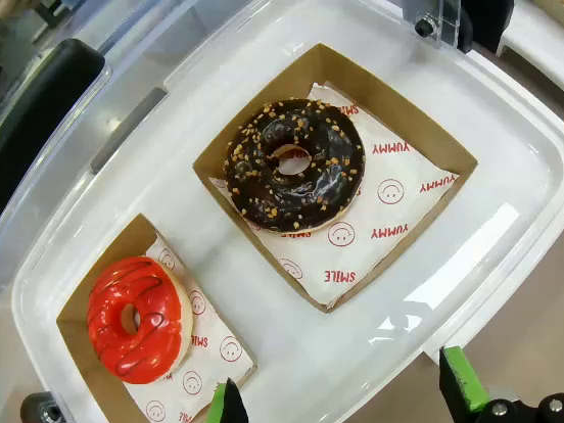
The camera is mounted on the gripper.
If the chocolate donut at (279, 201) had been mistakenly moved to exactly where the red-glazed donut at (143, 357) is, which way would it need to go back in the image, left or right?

Right.

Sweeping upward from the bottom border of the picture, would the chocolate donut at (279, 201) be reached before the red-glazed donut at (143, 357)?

No.

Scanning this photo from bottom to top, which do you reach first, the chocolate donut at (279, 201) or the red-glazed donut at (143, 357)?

The red-glazed donut.

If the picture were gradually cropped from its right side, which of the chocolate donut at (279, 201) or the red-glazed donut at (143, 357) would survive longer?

The red-glazed donut.

